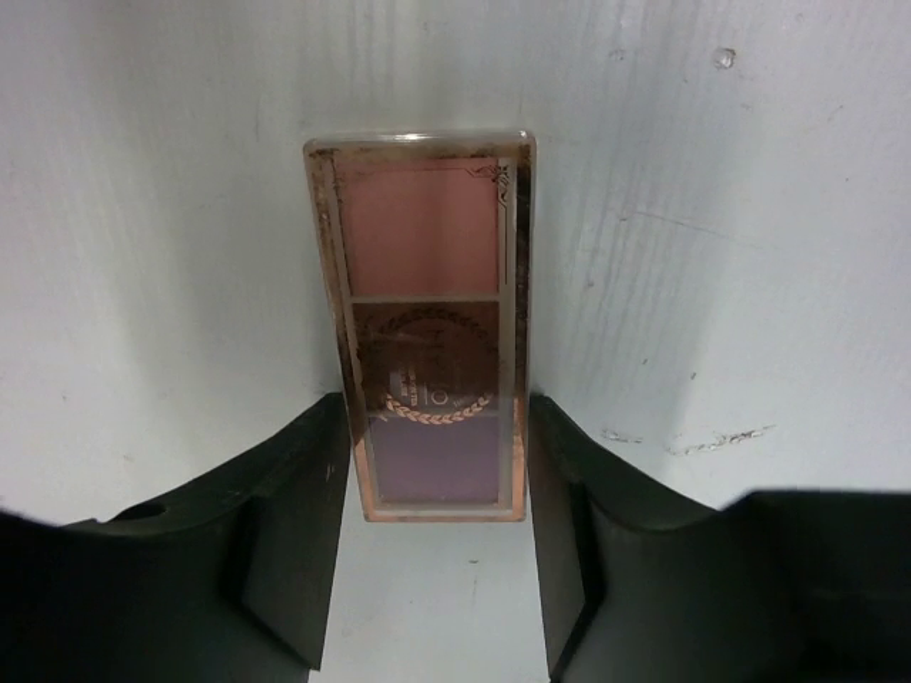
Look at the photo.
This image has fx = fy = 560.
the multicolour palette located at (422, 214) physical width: 1.8 in
